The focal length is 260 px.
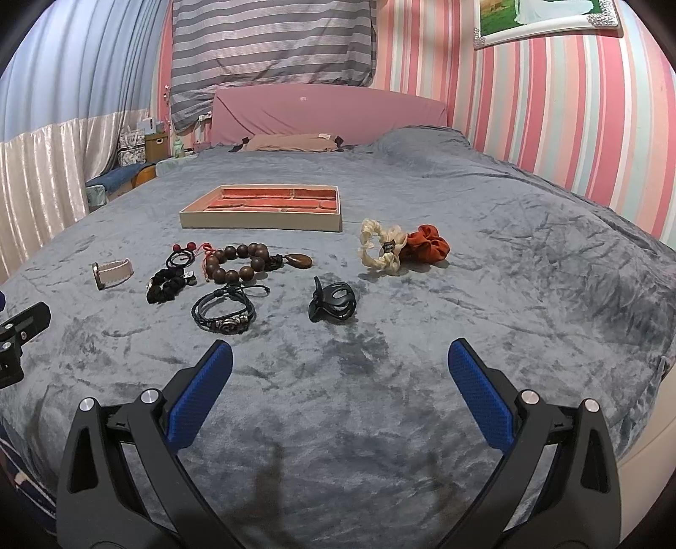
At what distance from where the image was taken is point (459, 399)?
19.8 cm

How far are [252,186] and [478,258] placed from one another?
585 millimetres

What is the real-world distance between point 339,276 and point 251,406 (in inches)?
8.56

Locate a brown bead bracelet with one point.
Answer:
(241,262)

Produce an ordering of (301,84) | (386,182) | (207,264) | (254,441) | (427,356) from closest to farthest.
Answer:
1. (254,441)
2. (427,356)
3. (207,264)
4. (386,182)
5. (301,84)

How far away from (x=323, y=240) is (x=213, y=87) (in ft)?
7.179

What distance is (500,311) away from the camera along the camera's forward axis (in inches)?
12.22

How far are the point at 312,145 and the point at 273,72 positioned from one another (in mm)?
810

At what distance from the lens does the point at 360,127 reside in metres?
1.875

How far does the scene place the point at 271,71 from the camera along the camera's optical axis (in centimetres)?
163.9

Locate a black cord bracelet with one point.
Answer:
(224,315)

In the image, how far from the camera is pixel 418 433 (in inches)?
6.78

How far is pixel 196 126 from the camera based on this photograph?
183.5 cm

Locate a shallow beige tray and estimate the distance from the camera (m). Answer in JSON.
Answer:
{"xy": [258, 221], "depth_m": 0.472}

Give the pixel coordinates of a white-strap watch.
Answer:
[112, 273]

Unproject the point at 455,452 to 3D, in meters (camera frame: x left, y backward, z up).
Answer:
(-0.093, -0.154, -0.145)

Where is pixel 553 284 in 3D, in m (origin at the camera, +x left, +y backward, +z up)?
(-0.390, -0.354, -0.028)

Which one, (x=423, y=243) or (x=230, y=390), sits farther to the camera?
(x=423, y=243)

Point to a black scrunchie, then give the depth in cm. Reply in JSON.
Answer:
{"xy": [167, 285], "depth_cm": 28.2}

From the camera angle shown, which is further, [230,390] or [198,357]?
[198,357]

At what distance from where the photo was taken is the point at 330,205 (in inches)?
24.69

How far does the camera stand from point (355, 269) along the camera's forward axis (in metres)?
0.381
